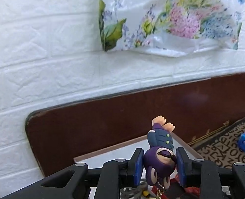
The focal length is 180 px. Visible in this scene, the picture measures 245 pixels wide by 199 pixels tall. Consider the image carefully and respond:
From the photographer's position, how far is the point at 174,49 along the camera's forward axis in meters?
0.416

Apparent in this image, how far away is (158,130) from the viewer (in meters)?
0.153

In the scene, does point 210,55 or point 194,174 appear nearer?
point 194,174

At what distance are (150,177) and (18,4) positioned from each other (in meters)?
0.322

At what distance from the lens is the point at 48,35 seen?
0.298 m

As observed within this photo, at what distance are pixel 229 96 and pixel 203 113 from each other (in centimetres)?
14.8

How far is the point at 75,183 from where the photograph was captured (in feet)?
0.253

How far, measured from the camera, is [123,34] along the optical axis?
30.5cm

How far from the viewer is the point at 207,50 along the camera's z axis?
507 millimetres

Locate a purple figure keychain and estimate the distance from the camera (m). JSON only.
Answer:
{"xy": [160, 163], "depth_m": 0.118}

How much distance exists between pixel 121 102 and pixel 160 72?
0.131 m

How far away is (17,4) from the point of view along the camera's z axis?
9.72 inches

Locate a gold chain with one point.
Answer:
(158, 196)

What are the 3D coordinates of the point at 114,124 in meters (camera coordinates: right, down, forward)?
(-0.018, 0.055, 0.417)

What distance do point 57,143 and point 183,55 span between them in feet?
1.173

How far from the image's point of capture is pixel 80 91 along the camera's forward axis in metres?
0.372

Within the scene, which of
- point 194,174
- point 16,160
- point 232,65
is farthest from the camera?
point 232,65

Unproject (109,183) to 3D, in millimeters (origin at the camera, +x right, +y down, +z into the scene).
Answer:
(-7, 38, 78)

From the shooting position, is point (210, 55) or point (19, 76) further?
point (210, 55)
